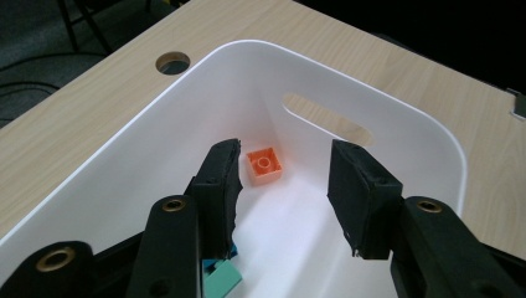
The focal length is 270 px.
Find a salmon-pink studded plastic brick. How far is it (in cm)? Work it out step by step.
Location: (263, 165)
Edges: (260, 151), (267, 182)
Apparent size = √((267 − 260)² + (182 − 151)²) = 32 px
Real size ≈ 3.5 cm
Depth = focal length × real size / apparent size = 270 × 3.5 / 32 = 29.5 cm
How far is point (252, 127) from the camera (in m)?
0.277
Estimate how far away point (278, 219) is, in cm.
27.9
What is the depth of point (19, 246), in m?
0.129
